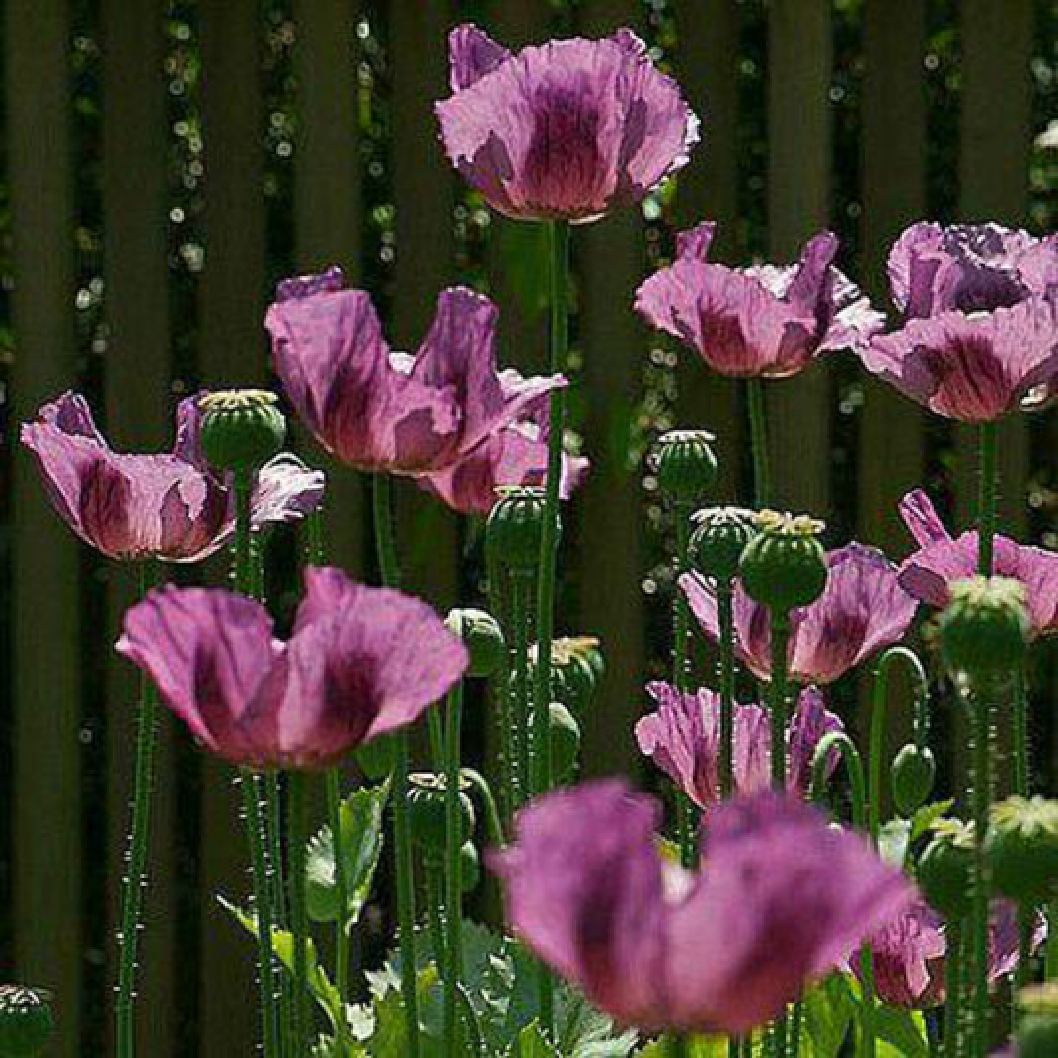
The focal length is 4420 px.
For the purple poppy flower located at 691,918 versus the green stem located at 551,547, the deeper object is the green stem.
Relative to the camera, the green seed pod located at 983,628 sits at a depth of 4 ft.
